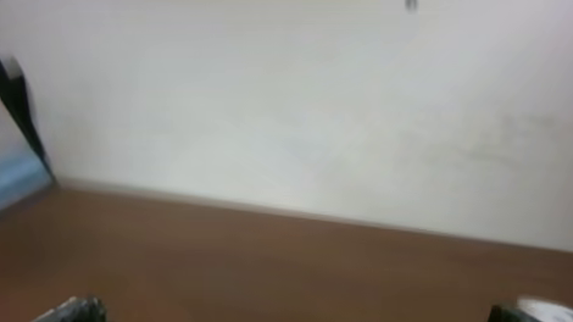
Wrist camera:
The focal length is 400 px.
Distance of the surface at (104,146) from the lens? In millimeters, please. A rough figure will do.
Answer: 736 millimetres
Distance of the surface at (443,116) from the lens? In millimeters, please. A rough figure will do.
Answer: 556 millimetres
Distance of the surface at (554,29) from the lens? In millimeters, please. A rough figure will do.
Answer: 492 millimetres
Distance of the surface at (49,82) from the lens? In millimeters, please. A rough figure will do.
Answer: 729 millimetres
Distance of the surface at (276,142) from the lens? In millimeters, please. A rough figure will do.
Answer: 639 millimetres
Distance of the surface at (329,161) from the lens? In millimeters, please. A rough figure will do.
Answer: 623 millimetres
